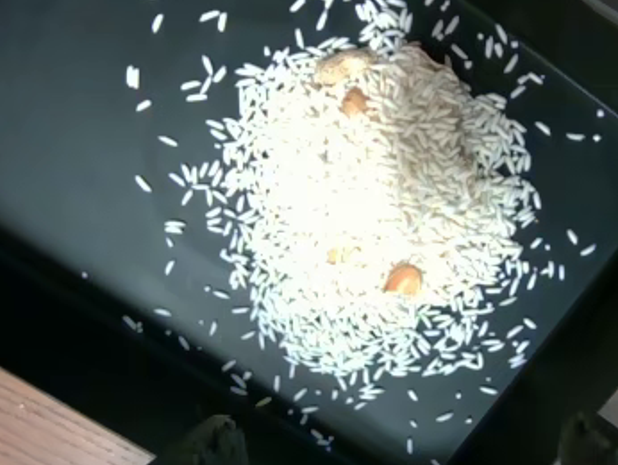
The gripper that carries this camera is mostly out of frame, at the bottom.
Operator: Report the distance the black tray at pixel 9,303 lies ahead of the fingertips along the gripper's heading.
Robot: 99 mm
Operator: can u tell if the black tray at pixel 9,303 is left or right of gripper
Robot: left
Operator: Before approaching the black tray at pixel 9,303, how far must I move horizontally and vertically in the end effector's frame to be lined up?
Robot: left by 134 mm and down by 36 mm
